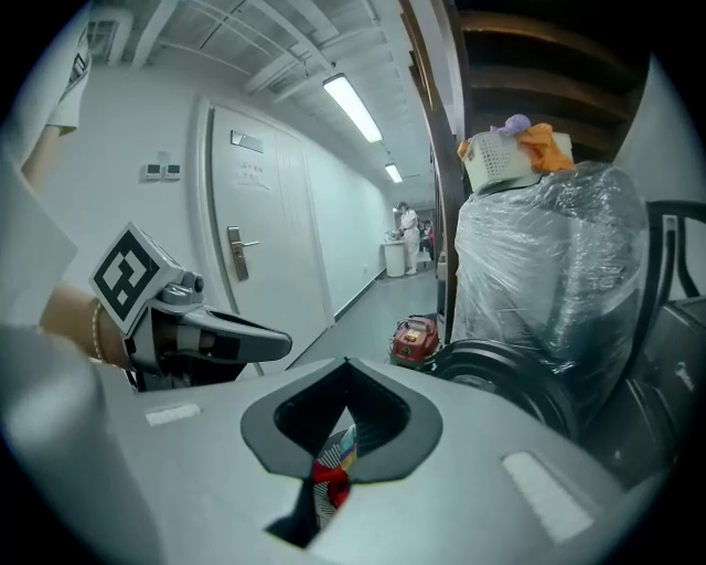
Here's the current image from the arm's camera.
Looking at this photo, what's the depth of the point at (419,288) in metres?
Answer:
2.55 meters
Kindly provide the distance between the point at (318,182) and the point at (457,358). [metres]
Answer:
1.95 meters
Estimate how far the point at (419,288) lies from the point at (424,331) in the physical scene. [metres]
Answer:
1.88 meters
